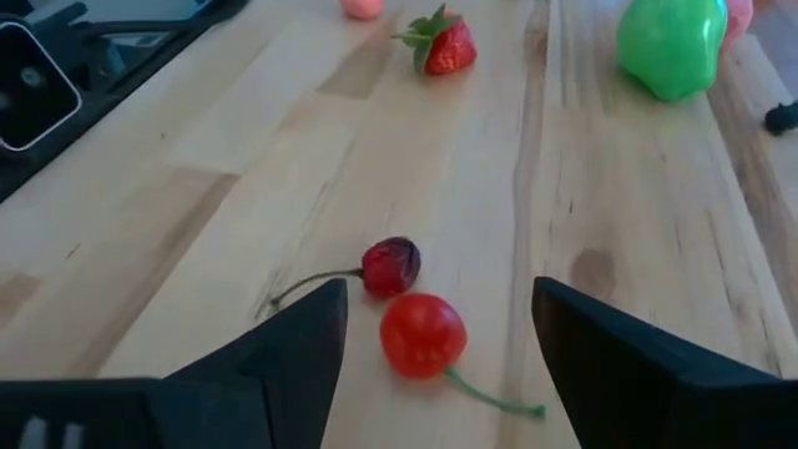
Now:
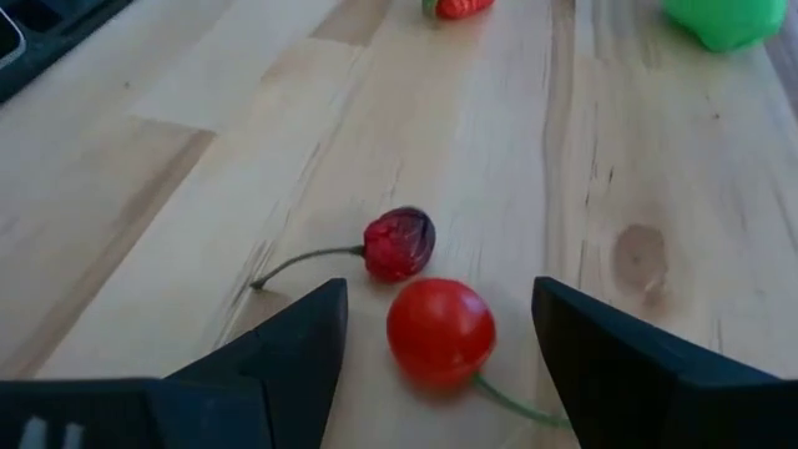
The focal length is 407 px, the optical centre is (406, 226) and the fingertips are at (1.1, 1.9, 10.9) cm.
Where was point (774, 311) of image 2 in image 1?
[702, 320]
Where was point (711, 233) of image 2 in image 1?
[653, 256]
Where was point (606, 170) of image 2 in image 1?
[567, 203]
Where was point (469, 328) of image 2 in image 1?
[445, 334]
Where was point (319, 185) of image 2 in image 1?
[326, 218]
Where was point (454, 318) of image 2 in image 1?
[434, 326]
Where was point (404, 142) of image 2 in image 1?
[397, 182]
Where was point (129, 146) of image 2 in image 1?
[166, 187]
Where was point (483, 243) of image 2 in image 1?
[461, 266]
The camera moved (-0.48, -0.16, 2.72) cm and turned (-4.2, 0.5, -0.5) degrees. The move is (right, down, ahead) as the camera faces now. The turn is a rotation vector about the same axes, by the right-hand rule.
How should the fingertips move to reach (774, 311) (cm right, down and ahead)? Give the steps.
Same point in image 1: (702, 320)
Lens distortion: small
Corrected for the turn = (702, 320) rotated by (4.2, -0.5, 0.5) degrees = (692, 291)
Disparity in x = 692 − 774 = -82 px
Pixels from centre = 692 − 406 = 286 px
Depth = (focal length × move right − pixels from centre × move ahead) / disparity = (407 × (-0.48) − 286 × 2.72) / (-82) = (-195.36 − 777.92) / (-82) = -973.28 / (-82) = 11.9 cm
Right of the camera = (x − centre x) × depth / focal length = (774 − 406) × 11.9 / 407 = 10.8 cm
Down from the camera = (y − centre y) × depth / focal length = (311 − 226) × 11.9 / 407 = 2.5 cm
From the fingertips = (right, down, depth) − fingertips = (10.8, 2.5, 11.9) − (1.1, 1.9, 10.9) = (9.7, 0.6, 1.0) cm
Would the fingertips close on that exact spot? no
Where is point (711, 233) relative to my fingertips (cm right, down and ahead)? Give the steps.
Same point in image 1: (653, 256)
Lens distortion: small
Corrected for the turn = (653, 256) rotated by (4.2, -0.5, 0.5) degrees = (647, 228)
Disparity in x = 647 − 711 = -64 px
Pixels from centre = 647 − 406 = 241 px
Depth = (focal length × move right − pixels from centre × move ahead) / disparity = (407 × (-0.48) − 241 × 2.72) / (-64) = (-195.36 − 655.52) / (-64) = -850.88 / (-64) = 13.3 cm
Right of the camera = (x − centre x) × depth / focal length = (711 − 406) × 13.3 / 407 = 10.0 cm
Down from the camera = (y − centre y) × depth / focal length = (233 − 226) × 13.3 / 407 = 0.2 cm
From the fingertips = (right, down, depth) − fingertips = (10.0, 0.2, 13.3) − (1.1, 1.9, 10.9) = (8.9, -1.7, 2.4) cm
Would the fingertips close on that exact spot? no
